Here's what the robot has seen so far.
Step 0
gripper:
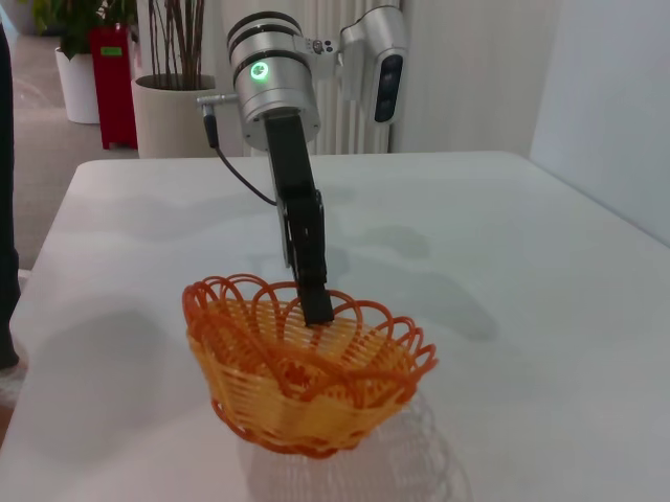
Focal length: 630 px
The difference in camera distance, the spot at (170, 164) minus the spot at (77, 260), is two hundred fifty millimetres.
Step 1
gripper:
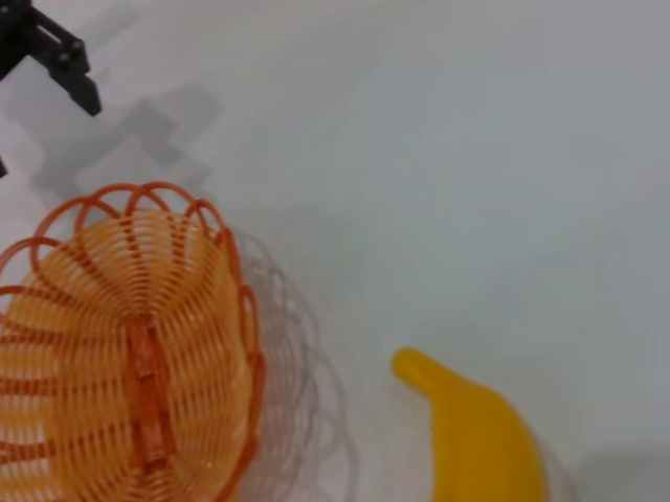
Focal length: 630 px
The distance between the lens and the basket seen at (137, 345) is two hundred ninety-one millimetres.
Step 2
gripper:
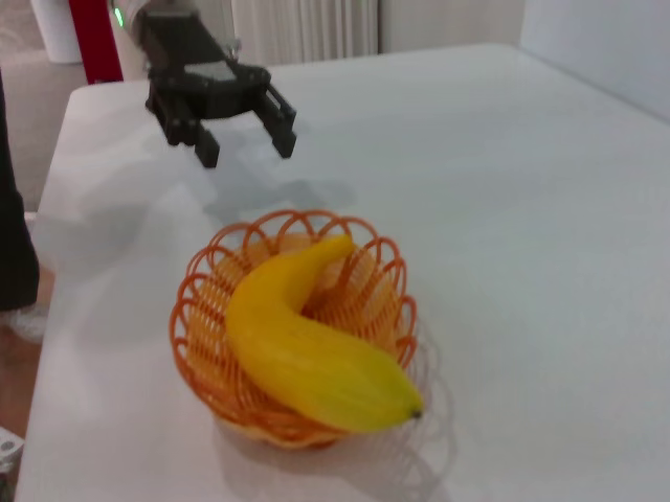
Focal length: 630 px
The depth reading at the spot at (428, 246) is four hundred forty-eight millimetres.
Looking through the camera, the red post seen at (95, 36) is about three thousand one hundred twenty-four millimetres away.
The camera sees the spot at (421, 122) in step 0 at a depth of one thousand six hundred eighty-six millimetres.
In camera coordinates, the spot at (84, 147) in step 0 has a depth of three thousand two hundred fifty-four millimetres.
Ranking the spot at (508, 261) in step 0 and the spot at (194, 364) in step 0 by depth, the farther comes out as the spot at (508, 261) in step 0.
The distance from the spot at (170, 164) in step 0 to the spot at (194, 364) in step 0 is four hundred thirty-six millimetres.
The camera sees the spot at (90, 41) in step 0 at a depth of three thousand two hundred fifty-one millimetres.
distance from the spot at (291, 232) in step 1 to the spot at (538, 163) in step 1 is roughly one hundred twenty-six millimetres
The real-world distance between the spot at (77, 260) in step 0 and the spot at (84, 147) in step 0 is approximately two thousand nine hundred sixty-five millimetres.
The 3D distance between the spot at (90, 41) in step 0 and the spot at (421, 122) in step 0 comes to two thousand two hundred seventy-eight millimetres.
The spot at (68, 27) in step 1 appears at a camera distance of five hundred twenty-five millimetres.
